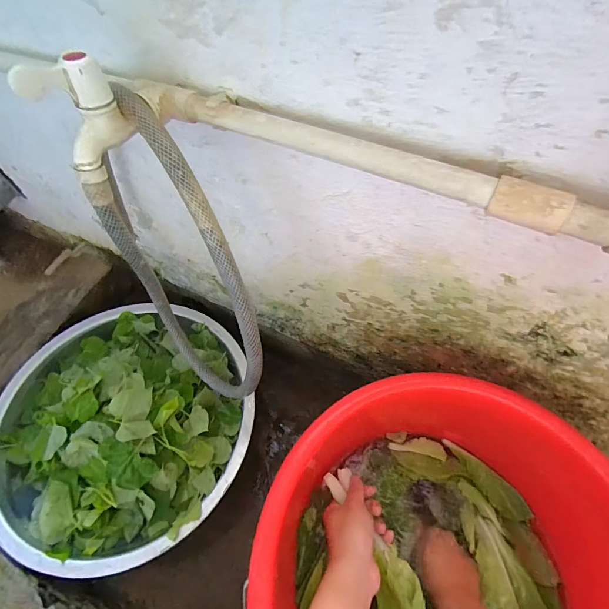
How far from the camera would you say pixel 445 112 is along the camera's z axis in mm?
231

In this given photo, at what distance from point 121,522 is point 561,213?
2.126 ft

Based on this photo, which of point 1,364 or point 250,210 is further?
point 1,364

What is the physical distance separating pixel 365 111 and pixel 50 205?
751 mm

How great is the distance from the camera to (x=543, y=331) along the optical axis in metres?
0.347

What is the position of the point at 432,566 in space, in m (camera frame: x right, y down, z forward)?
(0.142, 0.291, 0.394)

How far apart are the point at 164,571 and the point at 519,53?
76.8 cm

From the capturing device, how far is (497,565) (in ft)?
1.316

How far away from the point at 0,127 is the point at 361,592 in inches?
31.13

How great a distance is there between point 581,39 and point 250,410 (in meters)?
0.564

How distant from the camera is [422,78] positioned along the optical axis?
223mm

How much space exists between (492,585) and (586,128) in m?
0.455

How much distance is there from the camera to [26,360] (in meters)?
0.649

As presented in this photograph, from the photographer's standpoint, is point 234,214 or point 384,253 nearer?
point 384,253

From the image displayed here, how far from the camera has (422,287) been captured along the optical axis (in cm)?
38.0

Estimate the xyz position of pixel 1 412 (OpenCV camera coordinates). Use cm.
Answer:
(-50.4, 18.1, 59.0)

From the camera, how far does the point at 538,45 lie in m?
0.183

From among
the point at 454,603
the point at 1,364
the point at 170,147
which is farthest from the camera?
the point at 1,364

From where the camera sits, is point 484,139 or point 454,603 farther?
point 454,603

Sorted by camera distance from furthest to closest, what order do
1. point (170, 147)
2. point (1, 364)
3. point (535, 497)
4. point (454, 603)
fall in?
point (1, 364) → point (535, 497) → point (454, 603) → point (170, 147)

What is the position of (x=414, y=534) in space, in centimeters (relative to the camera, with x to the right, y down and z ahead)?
(13.4, 27.9, 42.9)

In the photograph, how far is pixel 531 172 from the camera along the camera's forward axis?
0.235 m

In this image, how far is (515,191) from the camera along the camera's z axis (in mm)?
219
